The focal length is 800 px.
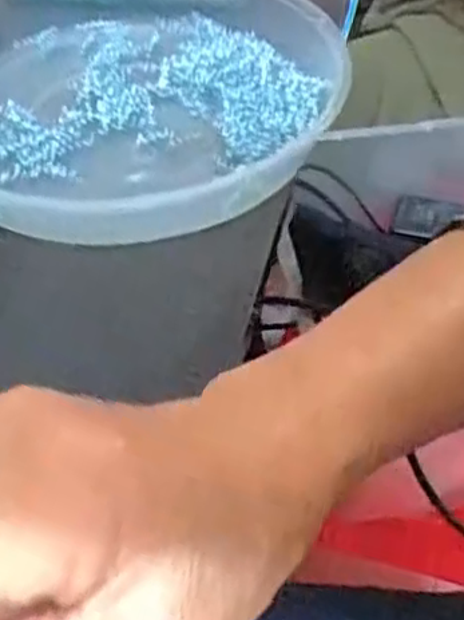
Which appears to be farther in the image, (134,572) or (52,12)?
(52,12)

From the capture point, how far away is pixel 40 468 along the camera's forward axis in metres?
0.149

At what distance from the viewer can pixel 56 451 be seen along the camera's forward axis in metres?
0.151

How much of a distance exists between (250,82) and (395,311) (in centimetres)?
23.6

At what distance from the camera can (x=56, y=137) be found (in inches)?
16.59

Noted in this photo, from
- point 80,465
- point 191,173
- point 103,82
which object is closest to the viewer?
point 80,465

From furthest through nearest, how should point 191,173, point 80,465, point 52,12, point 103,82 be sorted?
point 52,12
point 103,82
point 191,173
point 80,465

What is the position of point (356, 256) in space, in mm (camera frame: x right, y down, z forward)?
(97, -42, 626)

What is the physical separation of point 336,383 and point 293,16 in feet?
1.020

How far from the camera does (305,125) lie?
16.35 inches

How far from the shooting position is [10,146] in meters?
0.416

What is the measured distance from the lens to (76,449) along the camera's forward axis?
152 mm

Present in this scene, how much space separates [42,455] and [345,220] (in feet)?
1.745

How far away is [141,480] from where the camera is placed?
15.5 centimetres

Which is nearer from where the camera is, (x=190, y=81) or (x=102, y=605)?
(x=102, y=605)

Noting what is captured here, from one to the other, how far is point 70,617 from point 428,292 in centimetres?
15.7

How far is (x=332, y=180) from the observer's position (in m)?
0.670

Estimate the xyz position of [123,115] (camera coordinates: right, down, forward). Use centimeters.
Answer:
(-5.9, -10.5, 43.5)

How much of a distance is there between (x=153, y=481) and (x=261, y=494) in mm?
30

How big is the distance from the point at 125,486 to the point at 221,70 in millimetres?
346

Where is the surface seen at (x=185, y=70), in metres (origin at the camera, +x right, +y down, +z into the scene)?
(-0.027, -0.138, 0.464)

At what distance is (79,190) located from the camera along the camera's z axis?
39.7 centimetres

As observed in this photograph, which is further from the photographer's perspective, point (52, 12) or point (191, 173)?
point (52, 12)
